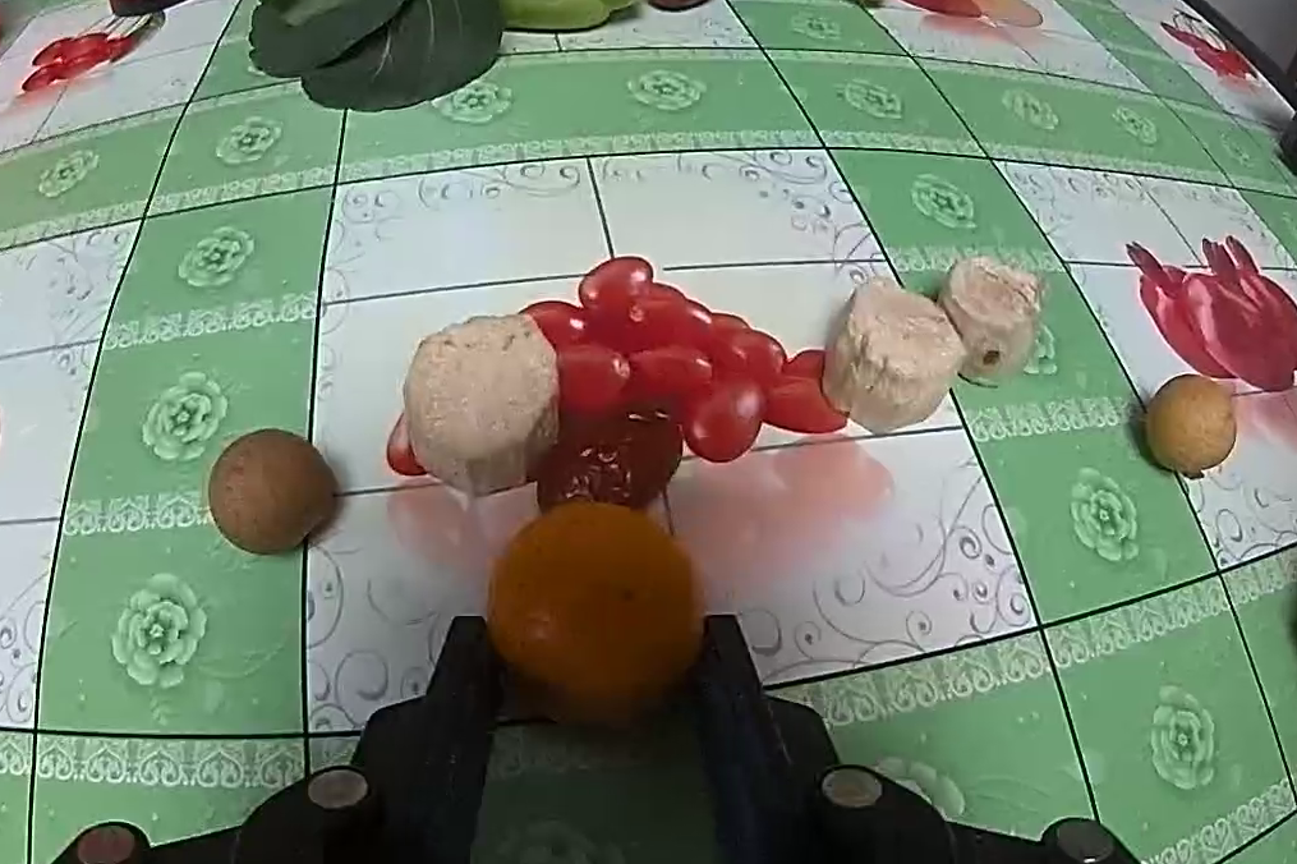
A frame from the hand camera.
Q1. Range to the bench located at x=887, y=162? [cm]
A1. 20.5 centimeters.

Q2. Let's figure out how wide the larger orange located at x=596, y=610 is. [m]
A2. Probably around 0.030 meters.

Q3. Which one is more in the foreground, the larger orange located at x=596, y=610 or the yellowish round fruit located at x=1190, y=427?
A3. The larger orange sits closer.

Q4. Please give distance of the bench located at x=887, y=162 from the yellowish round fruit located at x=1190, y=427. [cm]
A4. They're about 11.3 centimeters apart.

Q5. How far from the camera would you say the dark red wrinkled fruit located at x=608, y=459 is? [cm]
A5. Roughly 13.4 centimeters.

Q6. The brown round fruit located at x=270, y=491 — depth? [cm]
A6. Roughly 12.6 centimeters from the viewpoint.

